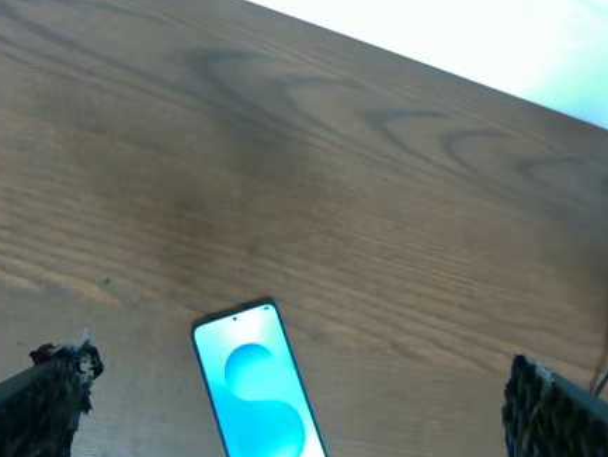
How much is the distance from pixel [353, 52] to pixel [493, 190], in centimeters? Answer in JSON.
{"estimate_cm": 23.0}

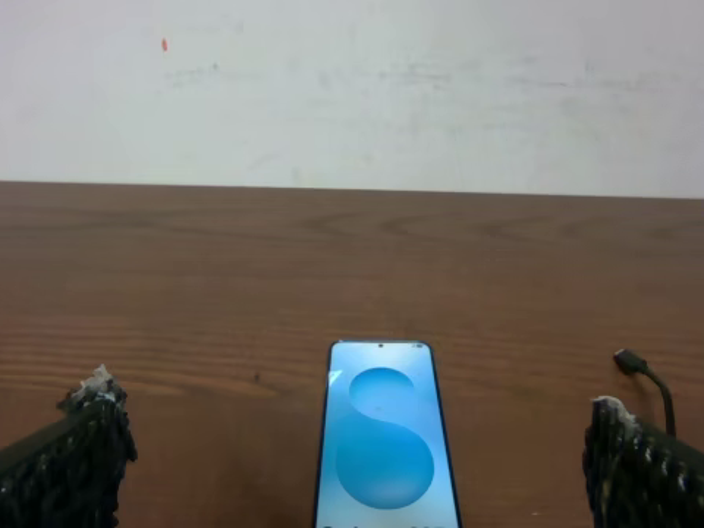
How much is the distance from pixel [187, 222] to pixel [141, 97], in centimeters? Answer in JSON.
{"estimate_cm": 16.8}

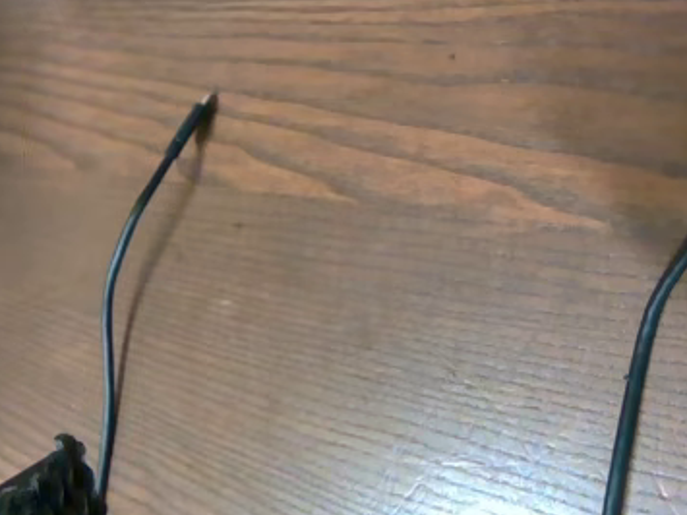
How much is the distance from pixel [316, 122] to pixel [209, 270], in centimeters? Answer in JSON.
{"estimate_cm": 8.5}

